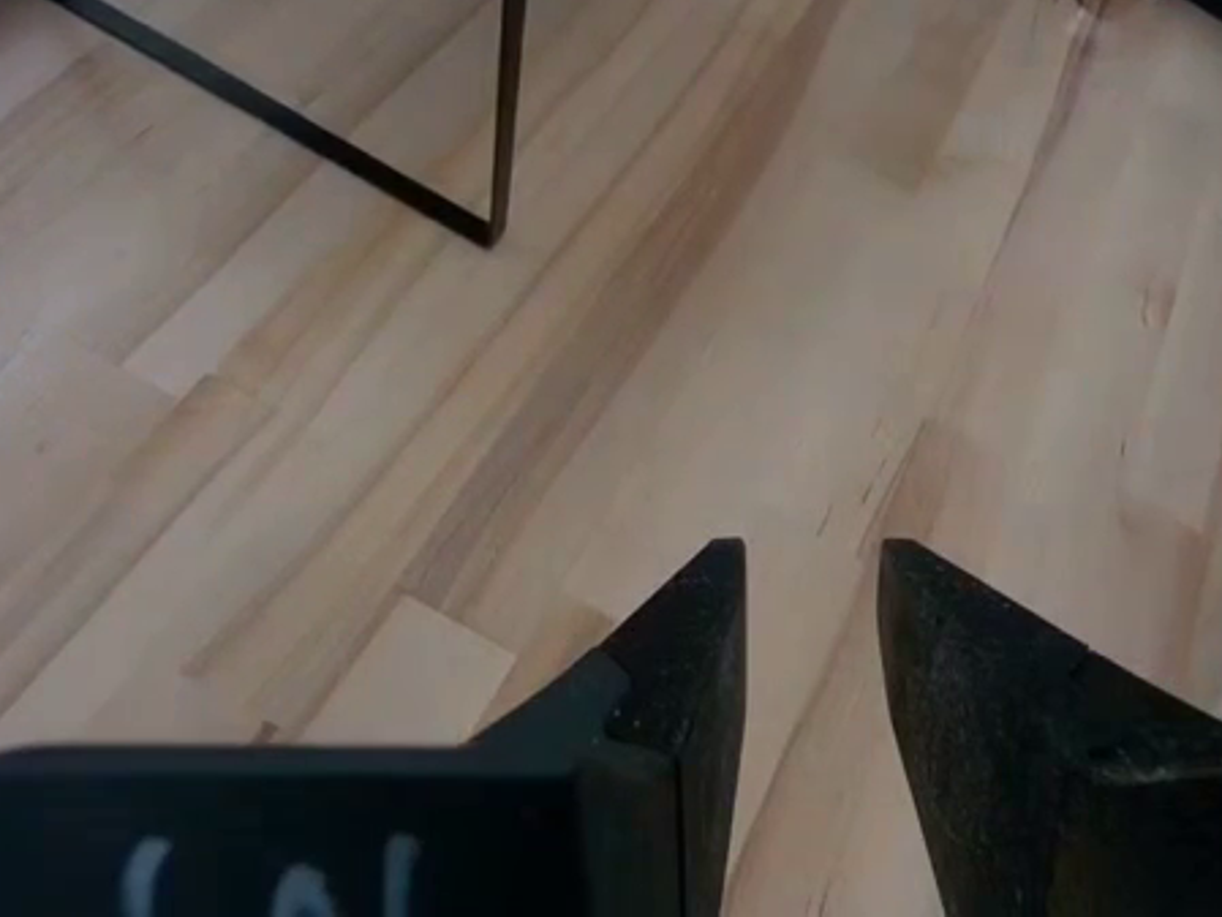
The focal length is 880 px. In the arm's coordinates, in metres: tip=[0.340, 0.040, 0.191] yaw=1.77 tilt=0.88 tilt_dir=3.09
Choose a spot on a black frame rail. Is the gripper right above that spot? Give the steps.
Black frame rail: pixel (483, 227)
Where the gripper would land: (603, 788)
Error right in the picture ≈ -0.065 m
Error up in the picture ≈ 0.201 m
Picture right, in the arm's axes = (cos(yaw), sin(yaw)) = (cos(1.77), sin(1.77)) = (-0.198, 0.980)
Picture up, in the arm's axes = (-sin(yaw), cos(yaw)) = (-0.980, -0.198)
Move = error right · picture right + error up · picture up = -0.065 · (-0.198, 0.980) + 0.201 · (-0.980, -0.198) = (-0.184, -0.103) m
Goal = tip + move = (0.340, 0.040) + (-0.184, -0.103) = (0.156, -0.063) m
Length of the move = √((-0.184)² + (-0.103)²) = 0.211 m
Lined up (within 0.02 m)? 0.211 ≥ 0.02, so no
